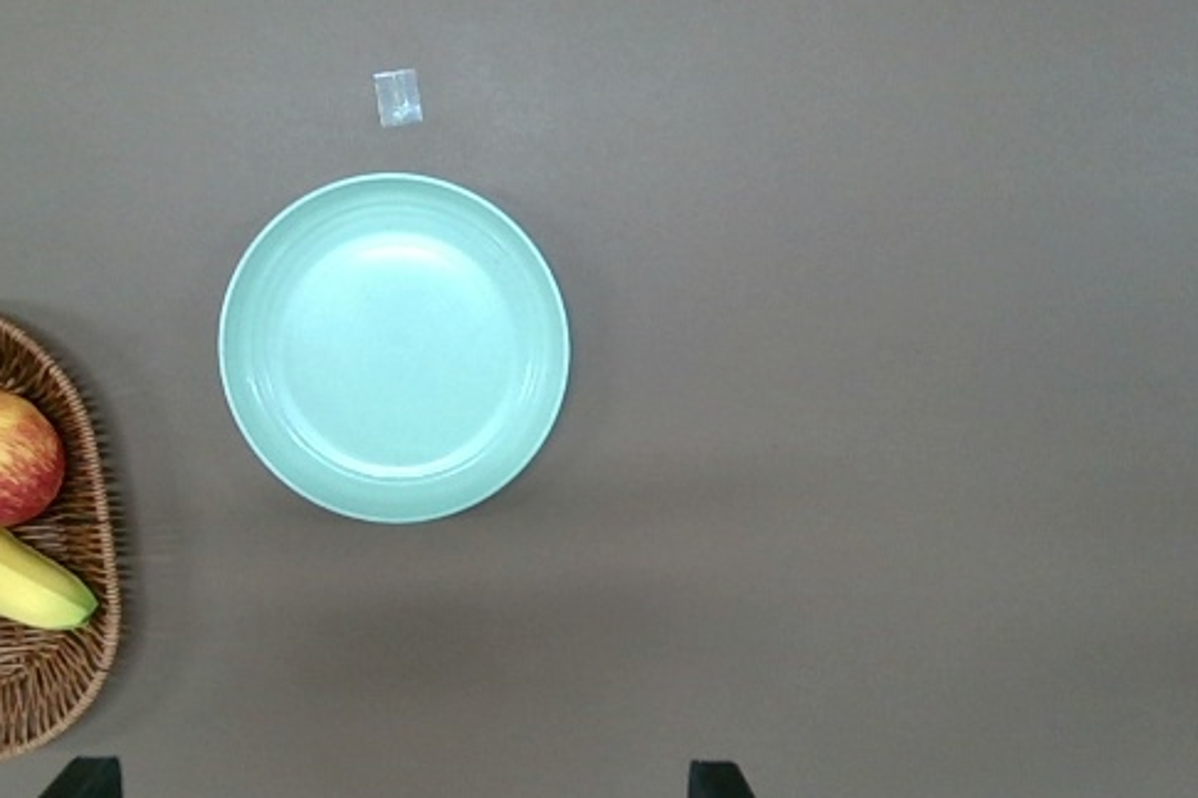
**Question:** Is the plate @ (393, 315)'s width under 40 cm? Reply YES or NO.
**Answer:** YES.

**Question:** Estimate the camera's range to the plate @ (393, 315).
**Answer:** 55.8 cm.

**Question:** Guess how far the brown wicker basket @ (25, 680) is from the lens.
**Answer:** 58.5 cm.

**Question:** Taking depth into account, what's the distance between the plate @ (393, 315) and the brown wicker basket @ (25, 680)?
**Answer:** 31.9 cm.

